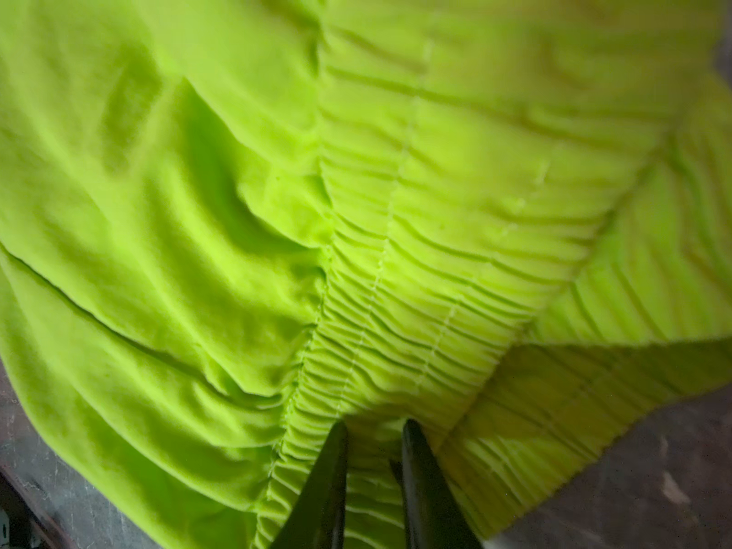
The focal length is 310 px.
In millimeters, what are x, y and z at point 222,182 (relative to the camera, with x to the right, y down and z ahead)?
(-41, -25, 89)

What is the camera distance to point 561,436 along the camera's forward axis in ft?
0.26

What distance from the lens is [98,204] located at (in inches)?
3.98

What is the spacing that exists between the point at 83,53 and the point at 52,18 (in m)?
0.01

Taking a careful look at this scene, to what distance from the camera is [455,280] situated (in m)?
0.07

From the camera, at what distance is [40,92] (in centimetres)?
9.9

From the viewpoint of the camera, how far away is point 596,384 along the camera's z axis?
76 millimetres

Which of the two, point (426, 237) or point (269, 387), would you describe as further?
point (269, 387)

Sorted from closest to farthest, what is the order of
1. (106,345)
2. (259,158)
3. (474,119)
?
(474,119) → (259,158) → (106,345)

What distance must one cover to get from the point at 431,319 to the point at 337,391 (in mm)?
36

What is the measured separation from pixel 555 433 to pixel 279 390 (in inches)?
3.09

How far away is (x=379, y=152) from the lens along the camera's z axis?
6.7cm

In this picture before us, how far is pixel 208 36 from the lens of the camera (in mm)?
73

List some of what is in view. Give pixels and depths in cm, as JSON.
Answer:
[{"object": "gathered waistband", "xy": [411, 284], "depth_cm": 7.6}]

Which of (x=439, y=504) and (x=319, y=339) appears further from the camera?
(x=319, y=339)

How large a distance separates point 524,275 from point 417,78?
0.148 ft

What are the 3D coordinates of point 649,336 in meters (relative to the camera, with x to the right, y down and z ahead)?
(0.062, 0.013, 0.067)

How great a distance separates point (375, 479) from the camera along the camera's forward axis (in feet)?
0.32
